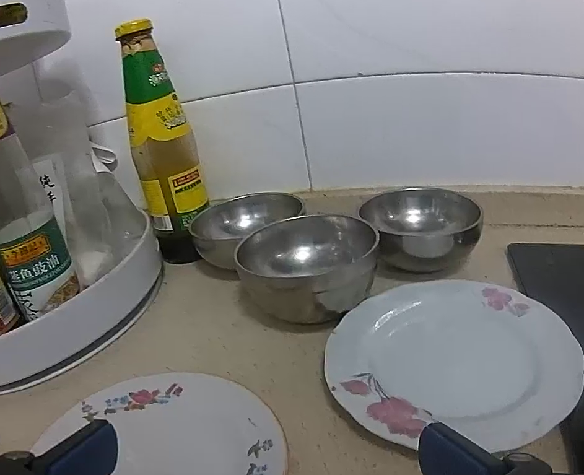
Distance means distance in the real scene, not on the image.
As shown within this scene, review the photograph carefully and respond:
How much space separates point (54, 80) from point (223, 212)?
0.30m

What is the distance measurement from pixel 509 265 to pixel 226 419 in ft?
0.98

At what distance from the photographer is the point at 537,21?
1.292 ft

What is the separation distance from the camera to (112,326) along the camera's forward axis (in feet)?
1.24

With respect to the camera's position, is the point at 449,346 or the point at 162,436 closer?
the point at 162,436

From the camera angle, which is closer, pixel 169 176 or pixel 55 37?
pixel 55 37

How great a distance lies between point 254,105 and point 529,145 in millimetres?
305

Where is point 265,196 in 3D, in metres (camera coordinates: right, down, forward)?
(-0.029, -0.045, 0.500)

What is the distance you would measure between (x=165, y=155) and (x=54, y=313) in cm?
19.9

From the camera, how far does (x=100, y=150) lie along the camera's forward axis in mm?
540

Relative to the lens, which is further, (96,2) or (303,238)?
(96,2)

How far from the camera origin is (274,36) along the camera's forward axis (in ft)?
1.51

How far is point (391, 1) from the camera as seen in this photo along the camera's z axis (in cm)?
42.2

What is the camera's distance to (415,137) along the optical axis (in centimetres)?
48.1

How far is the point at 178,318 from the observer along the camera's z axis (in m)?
0.41

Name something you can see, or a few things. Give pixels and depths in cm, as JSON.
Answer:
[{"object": "yellow cap", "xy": [133, 27], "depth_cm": 41.0}]

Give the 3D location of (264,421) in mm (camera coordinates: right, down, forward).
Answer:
(-16, 107, 254)

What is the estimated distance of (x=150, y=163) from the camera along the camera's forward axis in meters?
0.46
